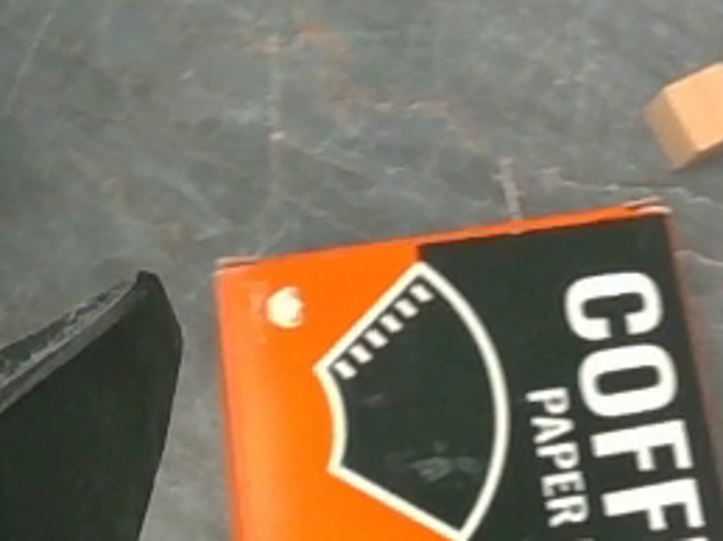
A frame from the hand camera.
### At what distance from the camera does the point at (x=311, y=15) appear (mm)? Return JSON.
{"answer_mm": 416}

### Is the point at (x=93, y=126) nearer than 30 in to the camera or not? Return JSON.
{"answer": true}

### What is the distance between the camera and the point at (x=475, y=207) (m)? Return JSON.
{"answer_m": 0.405}

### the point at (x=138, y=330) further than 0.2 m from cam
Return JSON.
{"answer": false}

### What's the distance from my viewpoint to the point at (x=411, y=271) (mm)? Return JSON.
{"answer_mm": 342}

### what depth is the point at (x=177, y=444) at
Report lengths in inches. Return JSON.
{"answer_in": 15.2}

